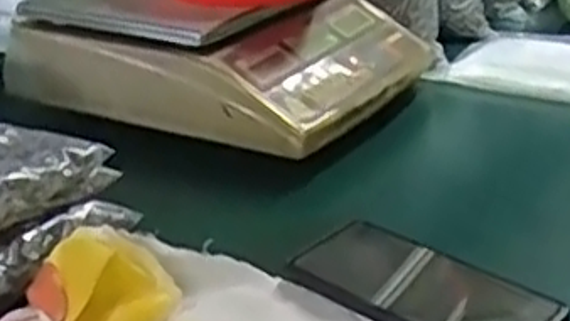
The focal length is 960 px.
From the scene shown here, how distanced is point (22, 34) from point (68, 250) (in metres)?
0.367

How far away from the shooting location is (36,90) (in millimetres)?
880

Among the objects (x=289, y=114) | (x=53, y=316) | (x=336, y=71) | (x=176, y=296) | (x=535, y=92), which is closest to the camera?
(x=53, y=316)

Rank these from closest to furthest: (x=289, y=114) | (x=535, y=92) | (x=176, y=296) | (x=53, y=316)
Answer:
1. (x=53, y=316)
2. (x=176, y=296)
3. (x=289, y=114)
4. (x=535, y=92)

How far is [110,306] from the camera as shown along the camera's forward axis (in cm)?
55.9

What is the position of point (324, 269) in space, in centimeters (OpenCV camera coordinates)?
(2.5, 6.7, 59.4)

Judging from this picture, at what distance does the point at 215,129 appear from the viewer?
30.67 inches

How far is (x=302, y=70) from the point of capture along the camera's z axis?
2.666ft

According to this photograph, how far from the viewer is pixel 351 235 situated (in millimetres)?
620

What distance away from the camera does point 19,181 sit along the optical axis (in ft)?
1.795

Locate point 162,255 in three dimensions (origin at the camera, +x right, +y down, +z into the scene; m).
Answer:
(-0.075, 0.058, 0.589)

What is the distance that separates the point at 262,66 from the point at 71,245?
0.292 metres

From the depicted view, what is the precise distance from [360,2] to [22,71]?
32.8cm

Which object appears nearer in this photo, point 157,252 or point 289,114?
point 157,252

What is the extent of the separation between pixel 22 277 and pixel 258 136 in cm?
26.0

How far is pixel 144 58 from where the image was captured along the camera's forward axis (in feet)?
2.607

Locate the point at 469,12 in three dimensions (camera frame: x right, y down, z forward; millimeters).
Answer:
(206, -165, 1063)

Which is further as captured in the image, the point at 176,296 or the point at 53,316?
the point at 176,296

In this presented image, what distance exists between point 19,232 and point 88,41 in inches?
11.61

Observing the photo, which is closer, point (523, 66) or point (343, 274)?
point (343, 274)

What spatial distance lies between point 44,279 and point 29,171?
0.066 metres

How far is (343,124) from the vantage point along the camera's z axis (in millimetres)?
752

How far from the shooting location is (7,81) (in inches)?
35.10
